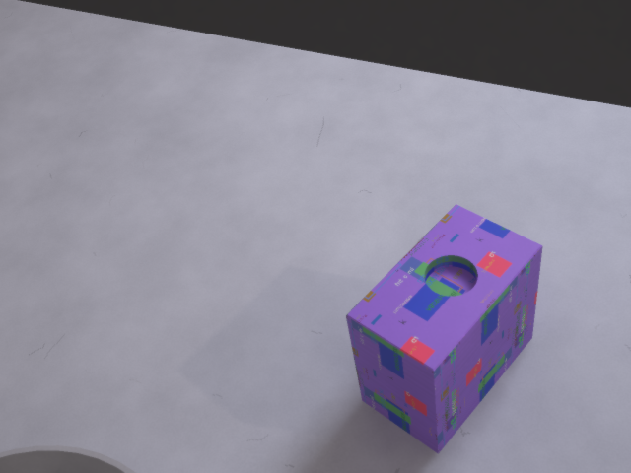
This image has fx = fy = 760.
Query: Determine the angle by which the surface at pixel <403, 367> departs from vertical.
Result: 0°
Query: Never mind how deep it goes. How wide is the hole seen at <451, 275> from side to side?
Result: 21 mm
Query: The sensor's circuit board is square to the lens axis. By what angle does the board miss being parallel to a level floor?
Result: 43°
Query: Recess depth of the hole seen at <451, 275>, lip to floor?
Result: 7 mm
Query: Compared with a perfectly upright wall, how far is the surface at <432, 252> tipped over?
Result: 90°
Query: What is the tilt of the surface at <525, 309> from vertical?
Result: 0°
